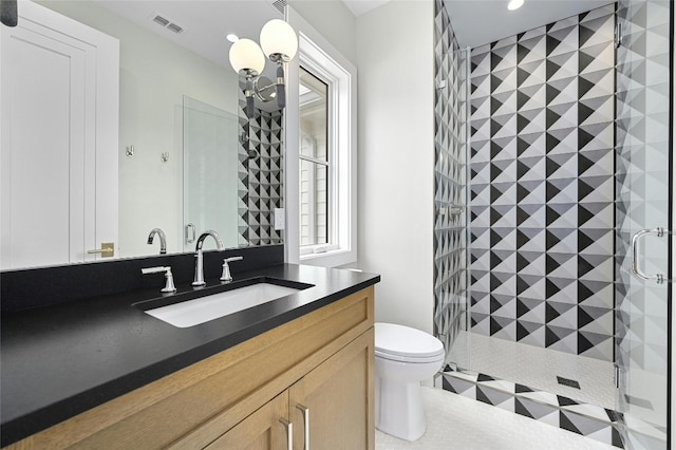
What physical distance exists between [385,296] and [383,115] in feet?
4.17

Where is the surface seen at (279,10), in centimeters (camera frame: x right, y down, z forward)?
(-29, -107, 148)

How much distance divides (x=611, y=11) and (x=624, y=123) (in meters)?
1.23

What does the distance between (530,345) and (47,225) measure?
122 inches

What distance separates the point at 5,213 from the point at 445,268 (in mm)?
2118

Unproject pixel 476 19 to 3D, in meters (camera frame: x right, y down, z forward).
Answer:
(1.07, -1.58, 2.27)

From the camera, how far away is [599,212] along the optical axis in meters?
2.26

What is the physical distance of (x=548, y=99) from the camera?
2412 millimetres

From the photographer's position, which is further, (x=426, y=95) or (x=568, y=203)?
(x=568, y=203)

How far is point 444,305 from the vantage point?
82.4 inches

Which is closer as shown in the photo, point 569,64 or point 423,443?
point 423,443

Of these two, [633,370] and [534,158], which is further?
[534,158]

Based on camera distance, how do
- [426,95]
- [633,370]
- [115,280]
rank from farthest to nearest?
[426,95], [633,370], [115,280]

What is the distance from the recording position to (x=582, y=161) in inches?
90.6

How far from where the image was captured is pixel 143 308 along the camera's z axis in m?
0.79

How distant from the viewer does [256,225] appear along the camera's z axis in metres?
1.39

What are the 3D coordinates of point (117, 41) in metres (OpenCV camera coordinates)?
(-0.66, -0.55, 0.89)

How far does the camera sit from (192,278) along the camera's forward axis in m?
1.08

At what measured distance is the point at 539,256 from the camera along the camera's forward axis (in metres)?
2.47

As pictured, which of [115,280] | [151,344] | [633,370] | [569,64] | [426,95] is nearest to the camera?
[151,344]

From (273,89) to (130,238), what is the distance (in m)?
0.95

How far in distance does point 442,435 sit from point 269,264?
1236 millimetres

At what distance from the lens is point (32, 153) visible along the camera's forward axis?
722 millimetres
